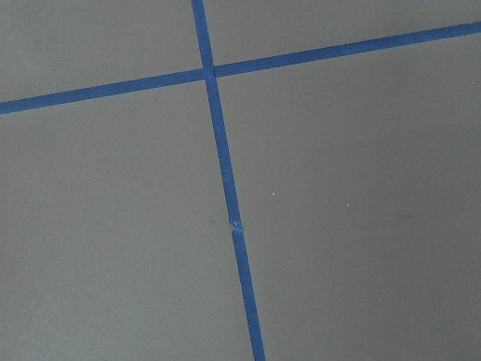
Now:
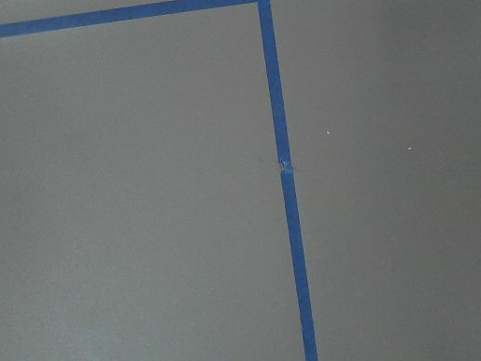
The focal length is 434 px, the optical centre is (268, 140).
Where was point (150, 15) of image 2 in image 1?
[108, 94]
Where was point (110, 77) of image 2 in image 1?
[73, 151]
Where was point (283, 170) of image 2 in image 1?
[234, 230]
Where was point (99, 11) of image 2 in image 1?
[61, 92]
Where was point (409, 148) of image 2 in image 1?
[347, 205]
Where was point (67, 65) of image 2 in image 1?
[33, 142]
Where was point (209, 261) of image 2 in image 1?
[169, 317]
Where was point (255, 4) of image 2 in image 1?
[203, 81]
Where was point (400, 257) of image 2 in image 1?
[344, 305]
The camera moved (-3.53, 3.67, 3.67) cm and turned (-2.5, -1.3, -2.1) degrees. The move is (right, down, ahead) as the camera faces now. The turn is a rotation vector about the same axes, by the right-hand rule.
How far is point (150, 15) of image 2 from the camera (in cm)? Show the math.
Match in image 1: (108, 94)
Lens distortion: small
Without the rotation = (108, 94) rotated by (2.5, 1.3, 2.1) degrees = (120, 70)
Disparity in y = 70 − 15 = 55 px
Pixels from centre = 70 − 140 = -70 px
Depth = (focal length × move down − pixels from centre × move ahead) / disparity = (434 × 3.67 − (-70) × 3.67) / 55 = (1592.78 − (-256.9)) / 55 = 1849.68 / 55 = 33.6 cm
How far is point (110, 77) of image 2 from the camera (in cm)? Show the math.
Match in image 1: (73, 151)
Lens distortion: small
Without the rotation = (73, 151) rotated by (2.5, 1.3, 2.1) degrees = (85, 125)
Disparity in y = 125 − 77 = 48 px
Pixels from centre = 125 − 140 = -15 px
Depth = (focal length × move down − pixels from centre × move ahead) / disparity = (434 × 3.67 − (-15) × 3.67) / 48 = (1592.78 − (-55.05)) / 48 = 1647.83 / 48 = 34.3 cm
